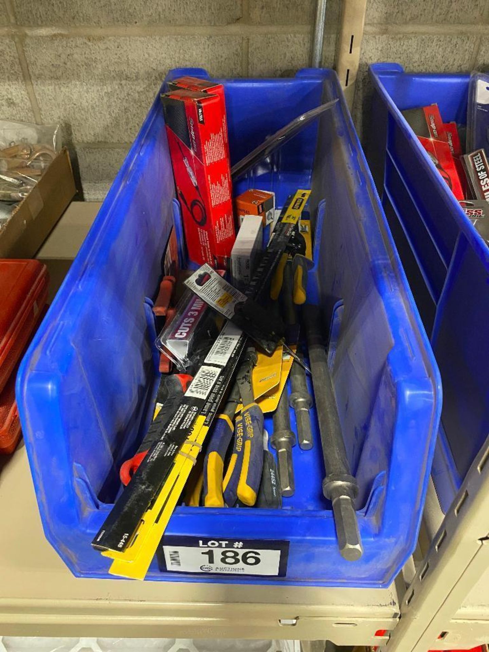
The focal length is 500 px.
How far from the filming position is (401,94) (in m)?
0.86

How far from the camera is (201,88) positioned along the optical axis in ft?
2.20

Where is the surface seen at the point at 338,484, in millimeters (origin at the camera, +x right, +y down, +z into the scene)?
(78, 131, 412)

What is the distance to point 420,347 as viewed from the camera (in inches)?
13.4

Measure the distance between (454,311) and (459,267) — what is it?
43mm

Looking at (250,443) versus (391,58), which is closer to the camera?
(250,443)

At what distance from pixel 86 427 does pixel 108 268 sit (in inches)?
5.8

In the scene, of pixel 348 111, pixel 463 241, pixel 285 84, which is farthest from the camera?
pixel 285 84

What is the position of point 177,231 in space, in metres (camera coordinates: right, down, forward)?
(-0.10, -0.15, 0.77)

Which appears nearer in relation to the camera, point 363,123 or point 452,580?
point 452,580

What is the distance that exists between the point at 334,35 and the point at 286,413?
0.69 m

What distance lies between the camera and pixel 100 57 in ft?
2.90

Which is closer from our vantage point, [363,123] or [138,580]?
[138,580]

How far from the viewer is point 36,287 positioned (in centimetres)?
63

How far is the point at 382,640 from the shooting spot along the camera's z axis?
48 cm

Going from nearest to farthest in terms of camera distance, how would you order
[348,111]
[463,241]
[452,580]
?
[452,580]
[463,241]
[348,111]

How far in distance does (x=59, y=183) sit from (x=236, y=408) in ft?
2.02

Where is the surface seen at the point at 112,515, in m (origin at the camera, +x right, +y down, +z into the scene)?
(-0.10, 0.14, 0.37)

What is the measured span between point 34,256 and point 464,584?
759 mm

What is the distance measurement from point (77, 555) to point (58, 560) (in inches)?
2.7

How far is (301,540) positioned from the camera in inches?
14.8

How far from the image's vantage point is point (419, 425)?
12.8 inches

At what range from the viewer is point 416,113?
84 centimetres
